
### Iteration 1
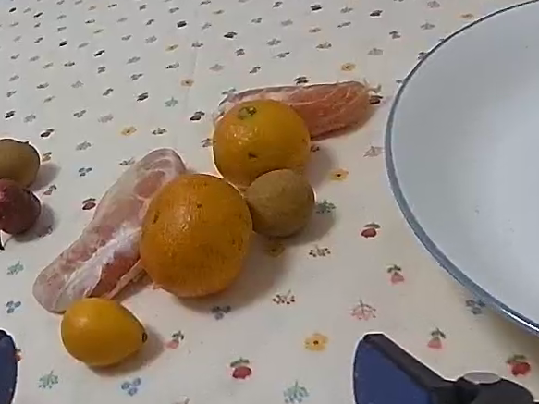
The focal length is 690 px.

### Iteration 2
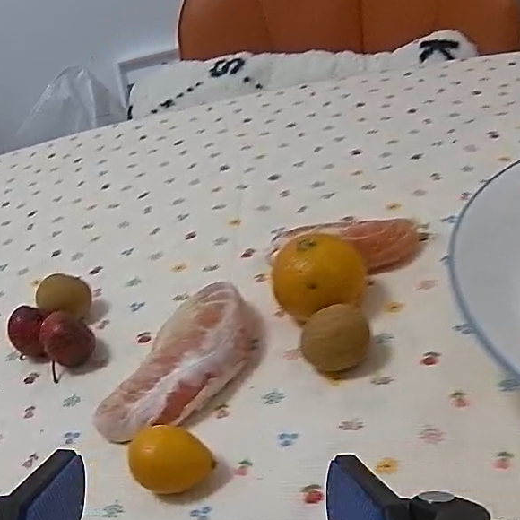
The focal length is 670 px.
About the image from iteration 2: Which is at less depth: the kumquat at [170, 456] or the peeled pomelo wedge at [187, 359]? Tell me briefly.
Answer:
The kumquat, I think.
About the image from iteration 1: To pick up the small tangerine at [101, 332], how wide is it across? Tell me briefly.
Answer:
Best guess: 2.8 cm.
